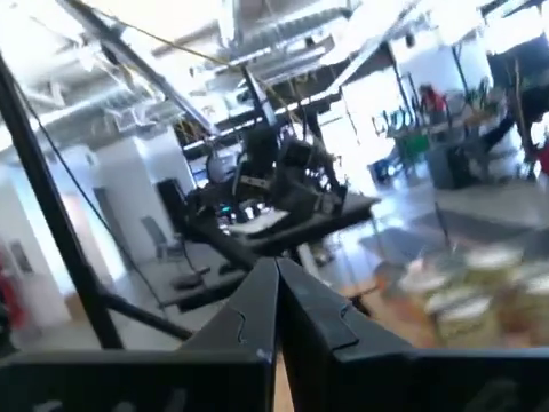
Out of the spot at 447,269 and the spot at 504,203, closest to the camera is the spot at 447,269.
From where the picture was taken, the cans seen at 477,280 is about 0.50 m away.
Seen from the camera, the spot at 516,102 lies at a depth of 4.08 m.
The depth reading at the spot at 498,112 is 4.50 m.
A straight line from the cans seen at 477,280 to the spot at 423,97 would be 4.79 m long.
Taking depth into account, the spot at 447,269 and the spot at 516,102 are 4.38 m apart.
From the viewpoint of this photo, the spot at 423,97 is 4.79 m away.
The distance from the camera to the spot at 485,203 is 3.96 m.
